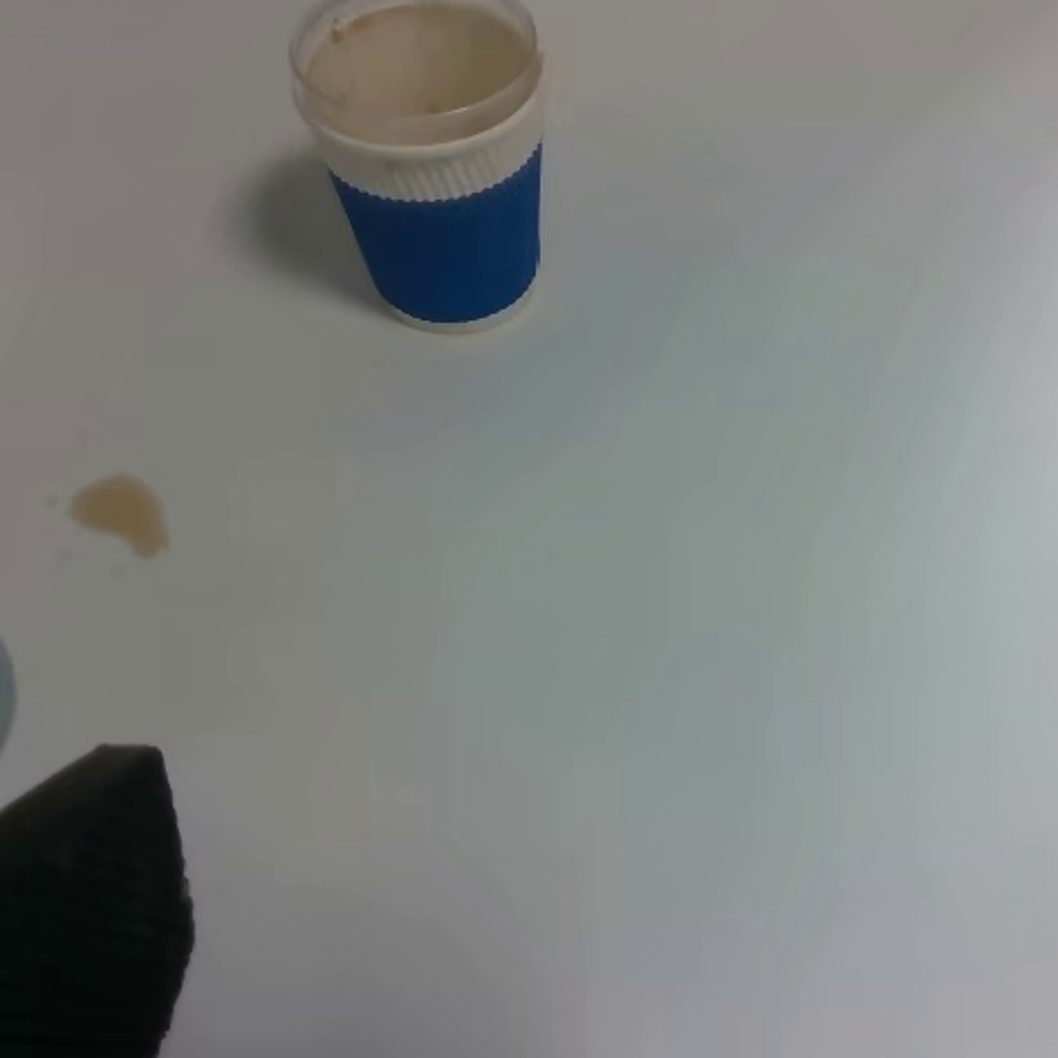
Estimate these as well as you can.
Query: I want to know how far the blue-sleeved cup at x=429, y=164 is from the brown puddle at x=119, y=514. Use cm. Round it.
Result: Roughly 14 centimetres
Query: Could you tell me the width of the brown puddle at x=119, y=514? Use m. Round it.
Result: Roughly 0.02 metres
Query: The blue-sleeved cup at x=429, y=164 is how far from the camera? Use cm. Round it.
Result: Roughly 40 centimetres
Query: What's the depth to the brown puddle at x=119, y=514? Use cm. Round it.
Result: Roughly 41 centimetres
